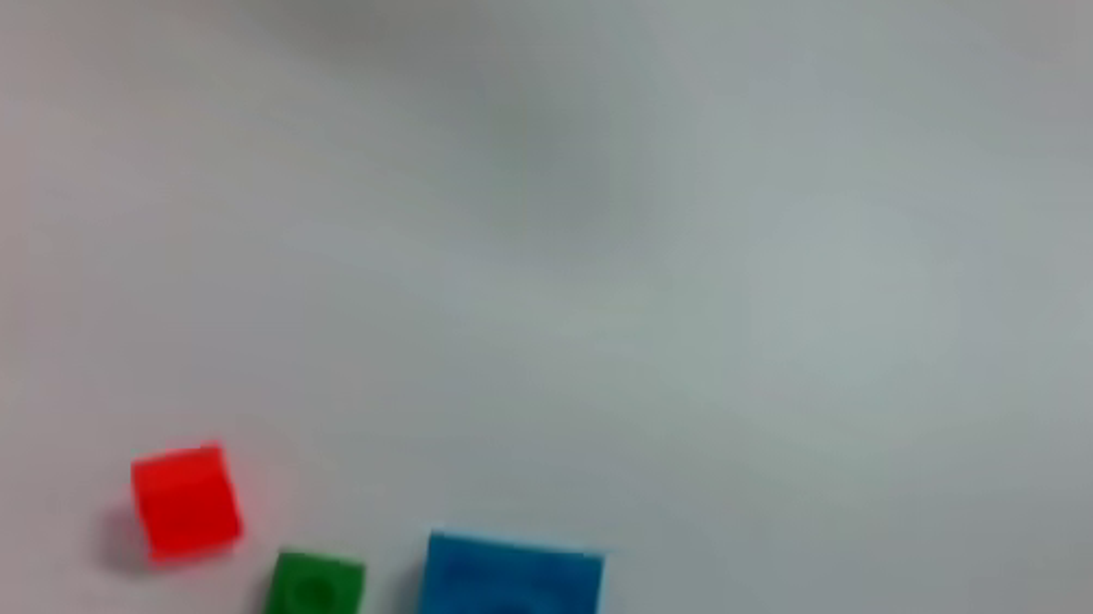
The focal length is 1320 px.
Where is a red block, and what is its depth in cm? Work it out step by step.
Pixel: (183, 493)
Edges: (173, 454), (198, 553)
Span in pixels = √((198 - 173)² + (553 - 454)²) = 102 px
True span ≈ 1.8 cm
Distance = focal length · true span / span in pixels = 1320 · 1.8 / 102 = 23.3 cm
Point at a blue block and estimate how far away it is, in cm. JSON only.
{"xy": [508, 612], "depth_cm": 23.5}
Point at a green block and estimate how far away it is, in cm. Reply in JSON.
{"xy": [314, 591], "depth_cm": 23.2}
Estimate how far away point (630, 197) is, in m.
0.277
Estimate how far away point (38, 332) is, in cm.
24.9
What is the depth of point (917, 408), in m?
0.270
